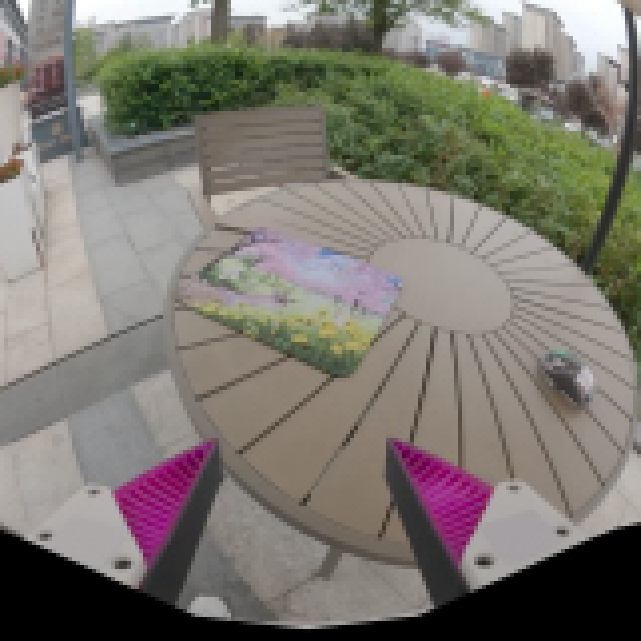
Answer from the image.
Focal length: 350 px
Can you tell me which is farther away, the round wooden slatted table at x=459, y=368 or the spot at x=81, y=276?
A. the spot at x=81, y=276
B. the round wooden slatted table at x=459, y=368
A.
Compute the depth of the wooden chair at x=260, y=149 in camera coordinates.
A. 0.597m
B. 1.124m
B.
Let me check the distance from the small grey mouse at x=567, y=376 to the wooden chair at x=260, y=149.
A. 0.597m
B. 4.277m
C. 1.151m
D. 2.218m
C.
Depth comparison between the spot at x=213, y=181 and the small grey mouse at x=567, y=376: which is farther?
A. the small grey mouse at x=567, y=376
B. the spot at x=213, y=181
B.
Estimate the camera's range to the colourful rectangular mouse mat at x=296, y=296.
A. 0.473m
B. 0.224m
A.
